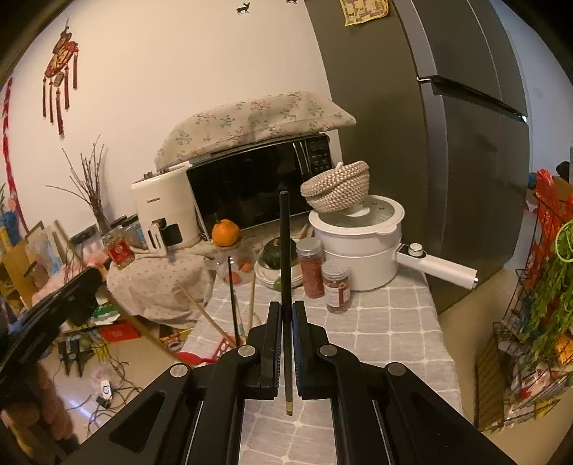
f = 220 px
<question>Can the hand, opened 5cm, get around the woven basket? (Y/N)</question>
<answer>N</answer>
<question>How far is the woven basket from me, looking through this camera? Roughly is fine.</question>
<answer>The depth is 44cm.</answer>
